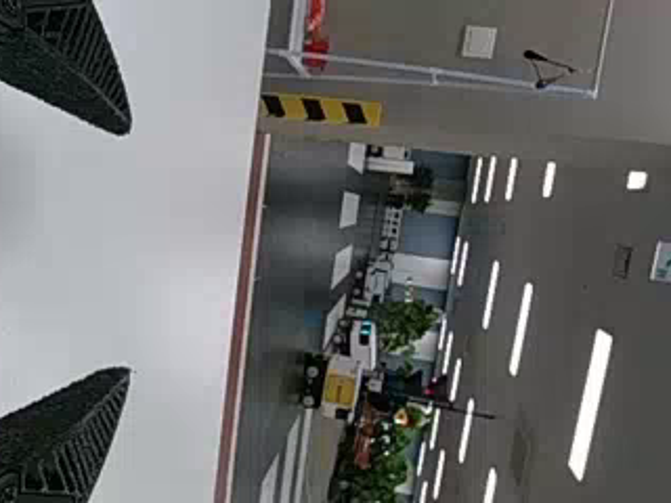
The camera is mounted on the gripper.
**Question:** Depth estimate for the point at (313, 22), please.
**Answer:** 1.758 metres

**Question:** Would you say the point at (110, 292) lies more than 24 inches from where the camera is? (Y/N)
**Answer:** N

